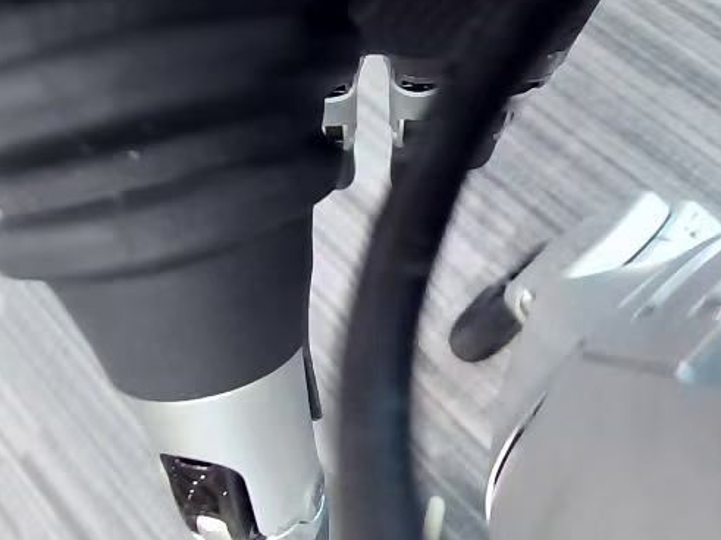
What's the distance to the point at [219, 251] from the camera position, in cm?
6.4
The point at [454, 135] to the point at [204, 341], how far, in cm?
7.8
Work out how far the point at [482, 418] is from the point at [219, 251]. Report lengths in cm.
57.9
I want to know how far the point at [582, 150] is from the point at [482, 421]. Report lengths in cm.
36.2
Along the viewing direction, how far away is the point at [204, 341], in cm?
7.5
does the point at [482, 418] sit closer to the lens than the point at [37, 214] does
no
Has the point at [582, 150] got more than 100 centimetres of space between it and the camera?
no
